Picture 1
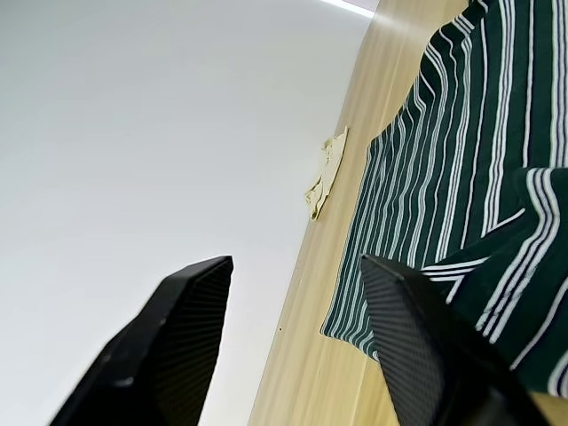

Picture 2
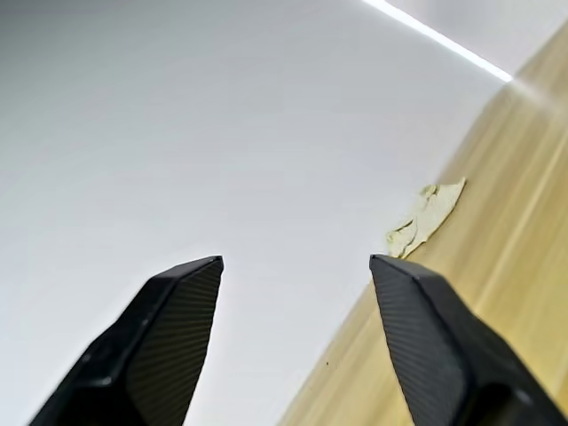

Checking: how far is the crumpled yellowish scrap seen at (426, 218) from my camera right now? 24.7in
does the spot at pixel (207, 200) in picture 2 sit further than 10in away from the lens yes
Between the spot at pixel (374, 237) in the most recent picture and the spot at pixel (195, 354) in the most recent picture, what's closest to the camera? the spot at pixel (195, 354) in the most recent picture
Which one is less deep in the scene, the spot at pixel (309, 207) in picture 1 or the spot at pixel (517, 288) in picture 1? the spot at pixel (517, 288) in picture 1
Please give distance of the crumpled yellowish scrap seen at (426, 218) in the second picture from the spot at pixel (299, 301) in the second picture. 14.2in
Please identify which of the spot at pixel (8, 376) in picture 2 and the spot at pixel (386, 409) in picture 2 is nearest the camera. the spot at pixel (386, 409) in picture 2
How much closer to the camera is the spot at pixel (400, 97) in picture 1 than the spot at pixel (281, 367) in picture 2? 9.2in
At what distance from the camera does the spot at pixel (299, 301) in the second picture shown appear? 25.9in
